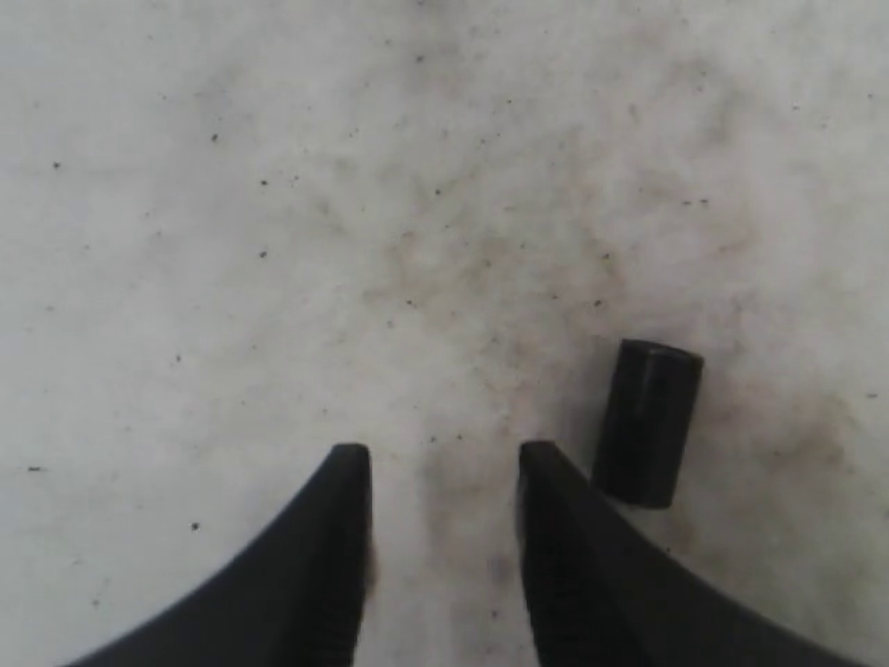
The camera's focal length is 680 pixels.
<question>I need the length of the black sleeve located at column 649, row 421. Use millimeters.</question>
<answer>Approximately 35 mm.</answer>
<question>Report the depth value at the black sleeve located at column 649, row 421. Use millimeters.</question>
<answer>That's 144 mm.</answer>
